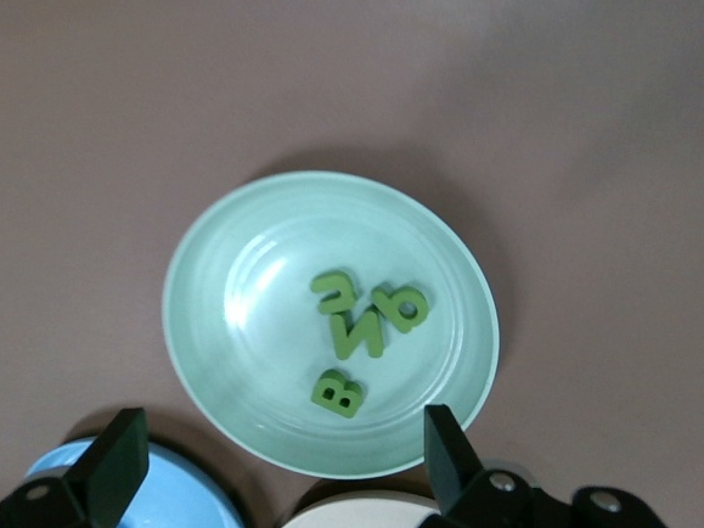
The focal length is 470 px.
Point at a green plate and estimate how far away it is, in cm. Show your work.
Position in the image: (243, 263)
Edges: (208, 418), (451, 230)
Size in pixels = sqrt((451 - 208)**2 + (418 - 230)**2) = 307 px
Physical size ~ 18.2 cm
Depth = focal length * physical size / size in pixels = 470 * 18.2 / 307 = 27.9 cm
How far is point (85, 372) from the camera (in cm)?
35.2
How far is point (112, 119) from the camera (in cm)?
30.2
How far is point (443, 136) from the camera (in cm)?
26.3
